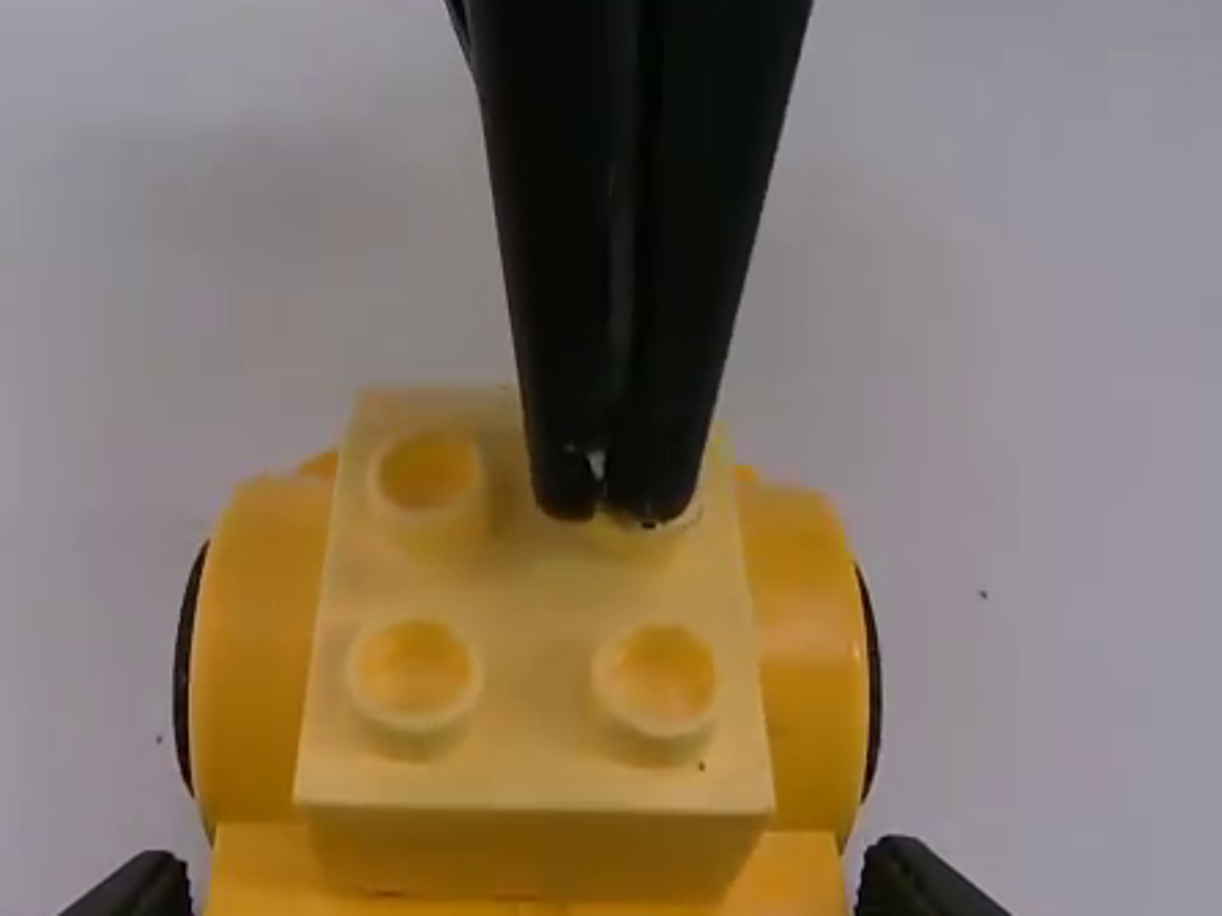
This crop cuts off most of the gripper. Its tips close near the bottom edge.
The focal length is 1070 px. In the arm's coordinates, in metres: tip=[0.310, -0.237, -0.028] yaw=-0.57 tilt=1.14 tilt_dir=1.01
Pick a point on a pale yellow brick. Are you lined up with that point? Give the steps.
Pale yellow brick: at (537, 712)
Spot straight below the gripper: (523, 906)
Offset right in the picture ≈ 0.002 m
Offset up in the picture ≈ 0.002 m
Picture right, in the arm's axes = (cos(yaw), sin(yaw)) = (cos(-0.57), sin(-0.57)) = (0.842, -0.540)
Picture up, in the arm's axes = (-sin(yaw), cos(yaw)) = (0.540, 0.842)
Move = offset right × picture right + offset up × picture up = 0.002 × (0.842, -0.540) + 0.002 × (0.540, 0.842) = (0.003, 0.001) m
New position = tip + move = (0.310, -0.237) + (0.003, 0.001) = (0.313, -0.236) m
Distance to move = √(0.003² + 0.001²) = 0.003 m
Lined up (within 0.02 m)? 0.003 < 0.02, so yes
